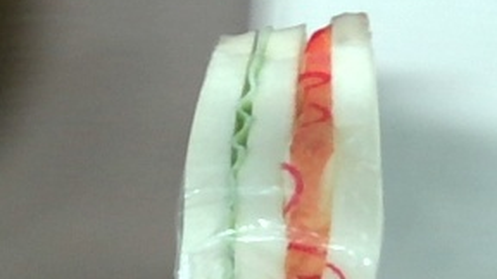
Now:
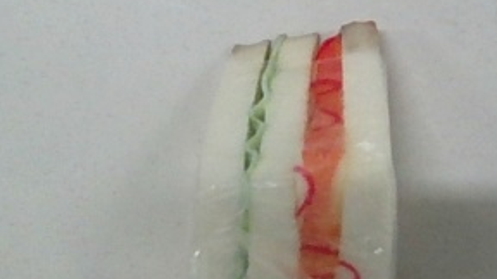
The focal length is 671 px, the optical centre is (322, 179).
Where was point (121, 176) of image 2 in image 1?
out of view
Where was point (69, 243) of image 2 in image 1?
[462, 179]
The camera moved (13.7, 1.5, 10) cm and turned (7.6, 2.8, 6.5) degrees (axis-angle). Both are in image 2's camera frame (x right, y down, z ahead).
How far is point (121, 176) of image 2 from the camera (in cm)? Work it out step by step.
Same point in image 1: out of view, so can't triangulate
Estimated depth ≈ 21.9 cm
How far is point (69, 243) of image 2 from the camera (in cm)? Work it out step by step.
Same point in image 1: (462, 179)
Lens distortion: small
With the camera's turn undone = (462, 179) rotated by (-7.6, -2.8, -6.5) degrees = (433, 254)
Shift in x = 433 - 69 = 364 px
Pixels from centre = 433 - 322 = 111 px
Depth = (focal length * move right - pixels from centre * move ahead) / shift = (671 * 13.7 - 111 * 10) / 364 = (9192.7 - 1110) / 364 = 8082.7 / 364 = 22.2 cm
